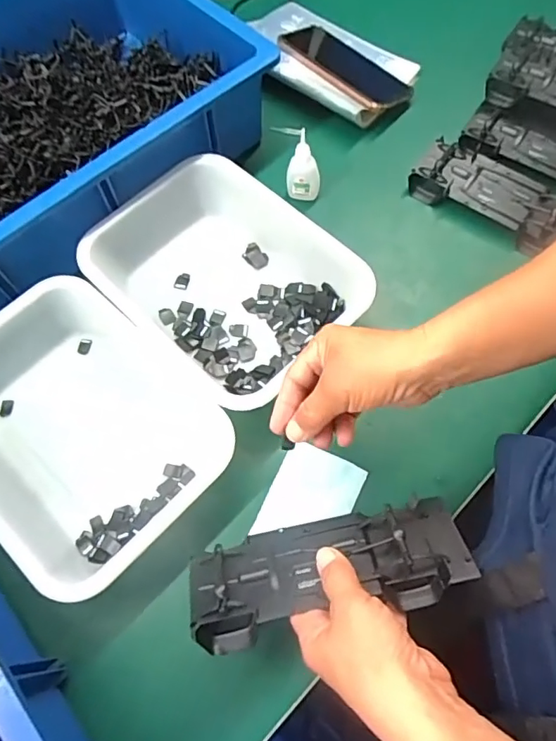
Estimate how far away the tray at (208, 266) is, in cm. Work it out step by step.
Edges: (93, 226), (272, 401)
Physical span ≈ 24.1 cm
Span in pixels = √((272 − 93)² + (401 − 226)²) = 250 px
Focal length ≈ 530 px
Depth = focal length × physical span ÷ span in pixels = 530 × 24.1 ÷ 250 = 51.1 cm
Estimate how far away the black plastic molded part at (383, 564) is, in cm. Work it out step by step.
Edges: (190, 608), (466, 544)
Physical span ≈ 20.0 cm
Span in pixels = √((466 − 190)² + (608 − 544)²) = 283 px
Depth = focal length × physical span ÷ span in pixels = 530 × 20.0 ÷ 283 = 37.5 cm
